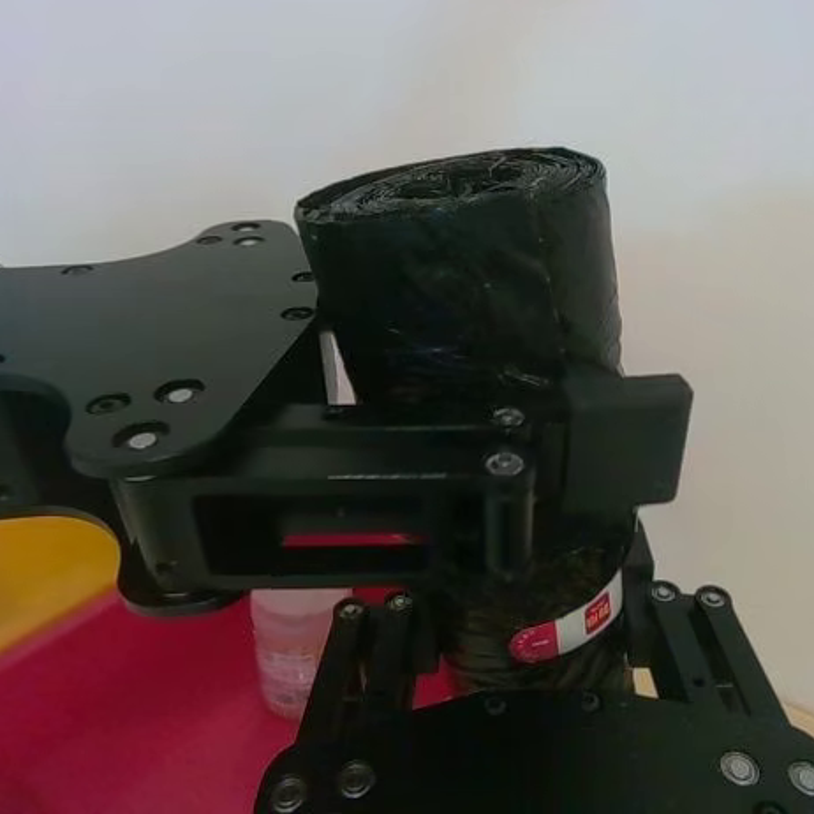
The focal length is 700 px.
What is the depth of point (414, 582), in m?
0.10
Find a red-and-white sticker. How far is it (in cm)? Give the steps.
Pixel: (571, 629)
Edges: (514, 659), (622, 595)
Size in the image = √((622 − 514)² + (659 − 595)²) = 126 px
True size ≈ 2.5 cm
Depth = focal length × true size / size in the image = 700 × 2.5 / 126 = 13.9 cm
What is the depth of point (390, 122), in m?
0.34
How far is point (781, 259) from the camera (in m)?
0.26
